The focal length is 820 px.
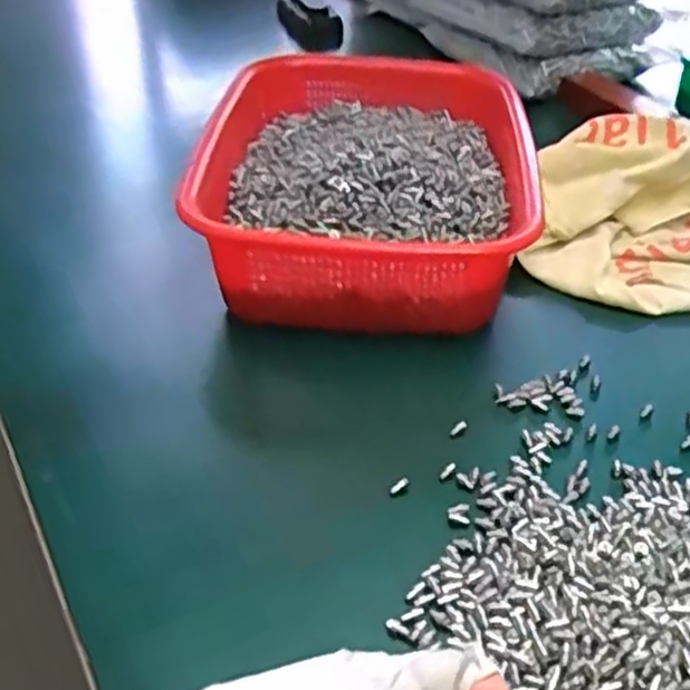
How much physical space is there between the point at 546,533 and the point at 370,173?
258 millimetres

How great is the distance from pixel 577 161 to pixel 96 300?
1.196 ft

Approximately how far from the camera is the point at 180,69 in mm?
1517

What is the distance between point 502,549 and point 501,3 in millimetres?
578

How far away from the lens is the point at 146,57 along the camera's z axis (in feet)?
5.112

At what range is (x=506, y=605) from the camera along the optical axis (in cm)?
32.6

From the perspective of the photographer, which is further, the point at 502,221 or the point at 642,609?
the point at 502,221

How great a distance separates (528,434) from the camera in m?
0.415

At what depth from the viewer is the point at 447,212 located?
510mm

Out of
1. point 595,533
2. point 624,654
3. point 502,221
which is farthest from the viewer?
point 502,221

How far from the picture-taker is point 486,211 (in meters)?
0.518

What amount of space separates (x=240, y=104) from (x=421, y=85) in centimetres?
14.2

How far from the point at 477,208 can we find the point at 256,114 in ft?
0.702

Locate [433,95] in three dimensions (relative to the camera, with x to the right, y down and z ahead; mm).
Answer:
(71, -196, 654)

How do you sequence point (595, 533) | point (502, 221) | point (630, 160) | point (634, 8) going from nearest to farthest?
1. point (595, 533)
2. point (502, 221)
3. point (630, 160)
4. point (634, 8)

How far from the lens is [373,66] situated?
0.661 meters

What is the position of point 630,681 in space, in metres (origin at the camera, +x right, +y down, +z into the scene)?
(0.108, 0.128, 0.295)

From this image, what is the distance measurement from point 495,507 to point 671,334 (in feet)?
0.637

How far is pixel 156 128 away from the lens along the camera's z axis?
168.2cm

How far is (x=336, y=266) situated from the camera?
1.480 ft

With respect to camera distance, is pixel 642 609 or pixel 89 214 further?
pixel 89 214

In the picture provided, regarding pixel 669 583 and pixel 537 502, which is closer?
pixel 669 583

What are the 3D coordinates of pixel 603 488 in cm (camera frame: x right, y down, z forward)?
(12.6, 7.0, 38.6)
